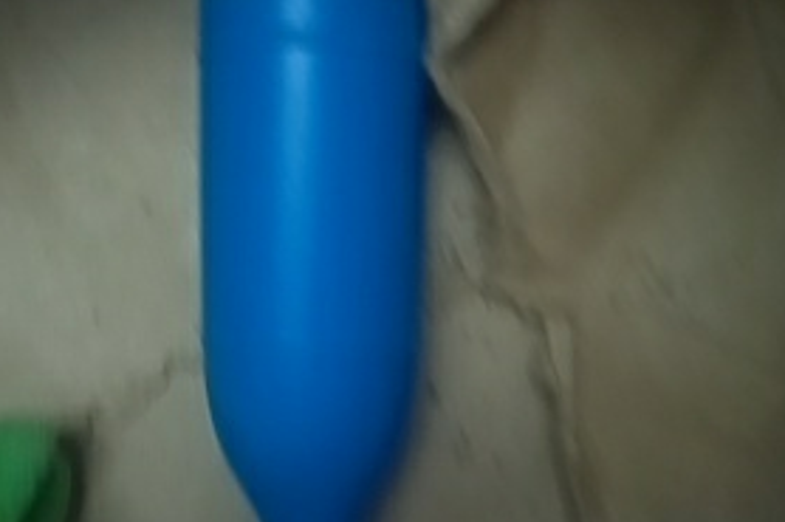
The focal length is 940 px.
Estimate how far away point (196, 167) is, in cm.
15.7
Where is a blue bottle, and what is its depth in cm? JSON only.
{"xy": [314, 263], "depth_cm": 13.3}
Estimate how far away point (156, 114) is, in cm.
15.7
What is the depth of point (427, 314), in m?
0.160
